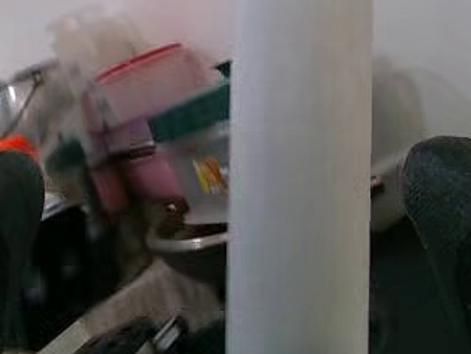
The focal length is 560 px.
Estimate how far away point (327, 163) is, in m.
0.083
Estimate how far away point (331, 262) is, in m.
0.080
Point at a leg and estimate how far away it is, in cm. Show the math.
Pixel: (301, 80)
Endpoints: (231, 86), (371, 88)
Size in pixels = sqrt((371 - 231)^2 + (88 - 86)^2) = 140 px
Physical size: about 2.2 cm
Depth = focal length * physical size / size in pixels = 560 * 2.2 / 140 = 8.8 cm
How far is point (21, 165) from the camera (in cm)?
9.4
